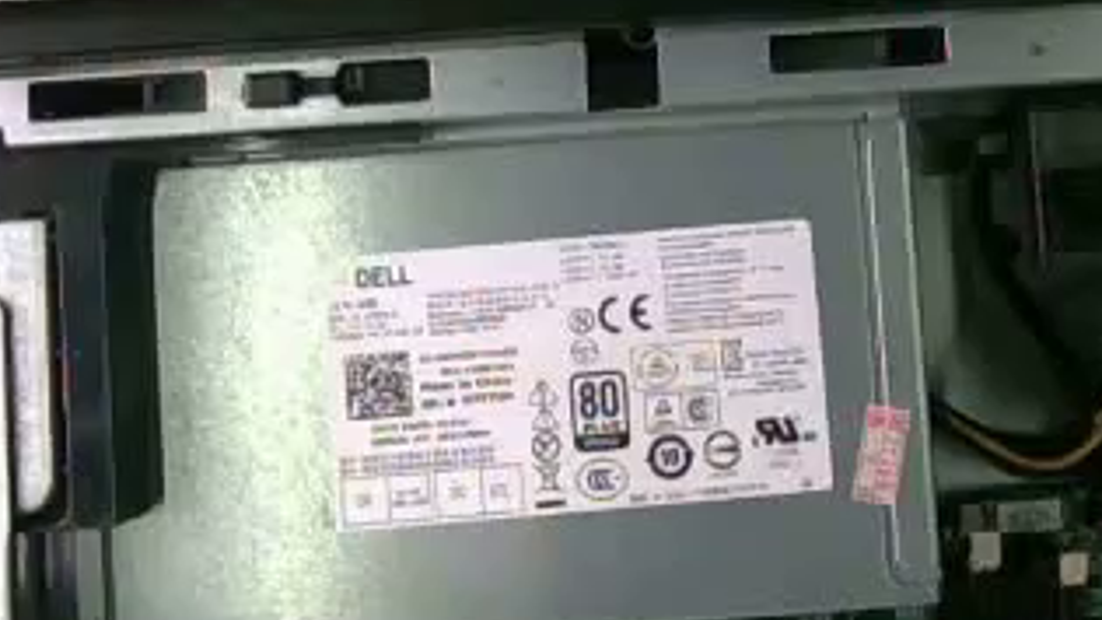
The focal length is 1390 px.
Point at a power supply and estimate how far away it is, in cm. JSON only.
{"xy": [516, 383], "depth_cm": 21.5}
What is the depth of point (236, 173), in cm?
21.5
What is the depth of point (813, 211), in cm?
21.8
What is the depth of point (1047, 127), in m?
0.222
